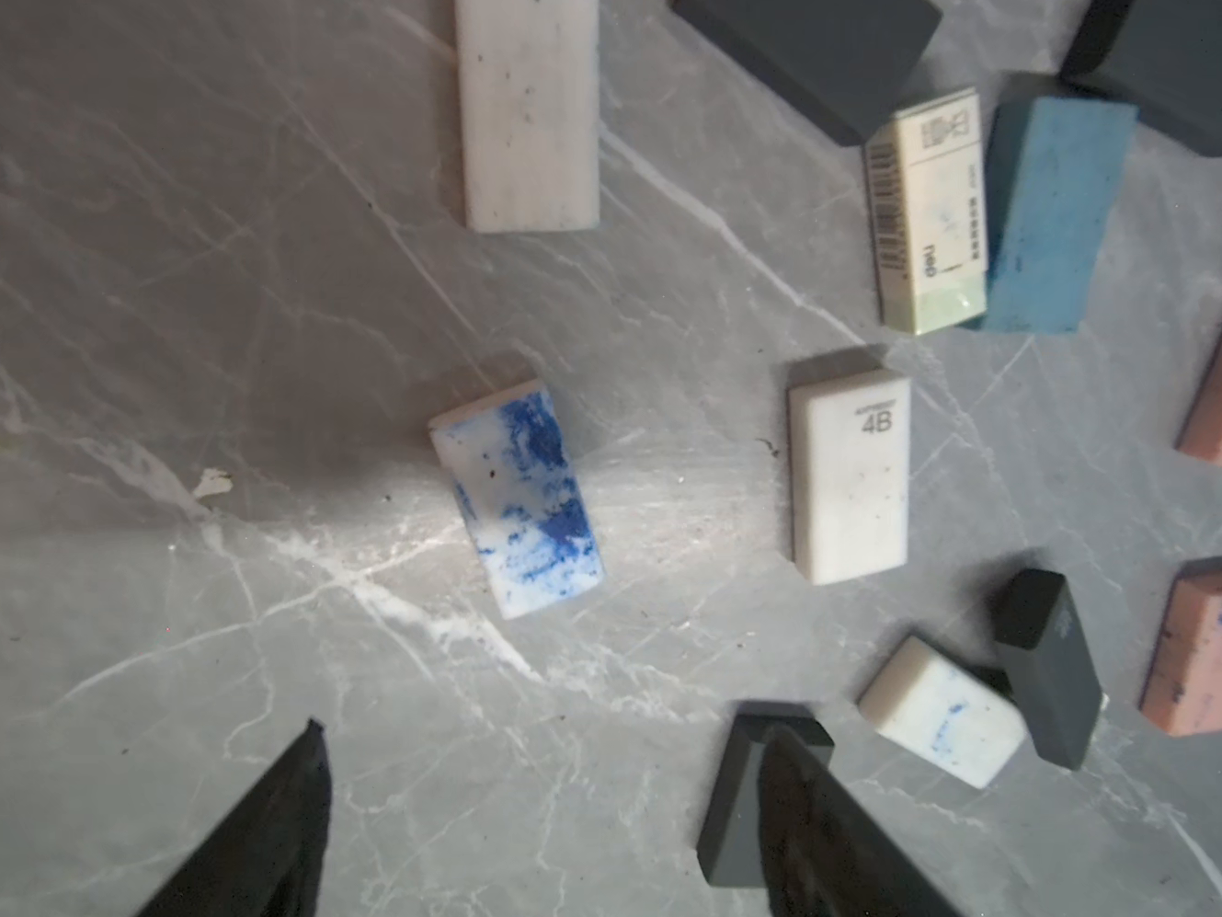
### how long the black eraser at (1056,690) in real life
5.1 centimeters

